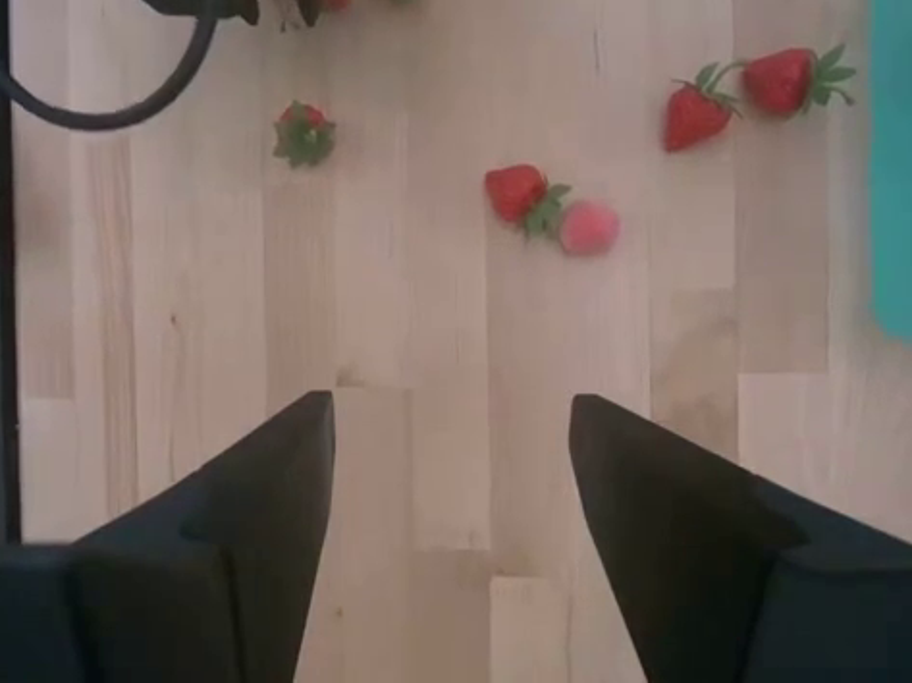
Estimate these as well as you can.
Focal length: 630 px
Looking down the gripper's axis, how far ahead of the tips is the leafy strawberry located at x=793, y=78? 25.7 centimetres
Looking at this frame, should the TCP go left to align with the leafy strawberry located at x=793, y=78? No
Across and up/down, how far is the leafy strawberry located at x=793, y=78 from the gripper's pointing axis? 20.0 centimetres right, 6.8 centimetres up
